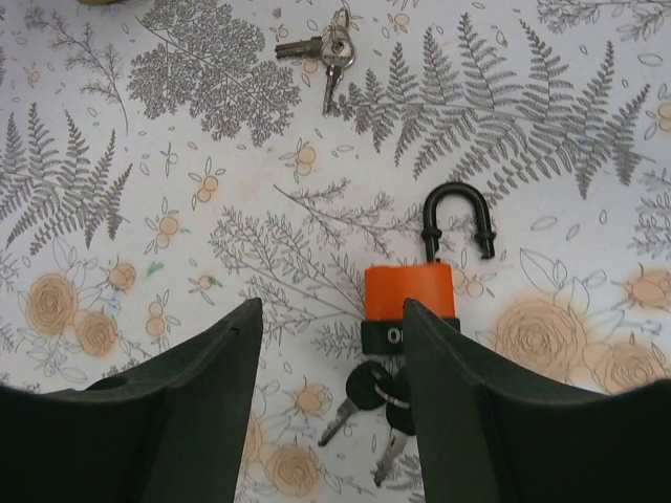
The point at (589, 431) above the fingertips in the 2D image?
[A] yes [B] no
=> [B]
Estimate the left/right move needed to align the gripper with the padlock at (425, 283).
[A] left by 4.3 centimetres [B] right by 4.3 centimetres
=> [B]
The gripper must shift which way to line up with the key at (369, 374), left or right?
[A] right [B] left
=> [A]
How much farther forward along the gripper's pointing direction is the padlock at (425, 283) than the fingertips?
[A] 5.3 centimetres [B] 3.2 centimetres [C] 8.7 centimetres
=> [B]
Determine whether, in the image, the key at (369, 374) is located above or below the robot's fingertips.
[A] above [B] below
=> [B]
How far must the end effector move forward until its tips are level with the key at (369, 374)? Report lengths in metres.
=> 0.006 metres
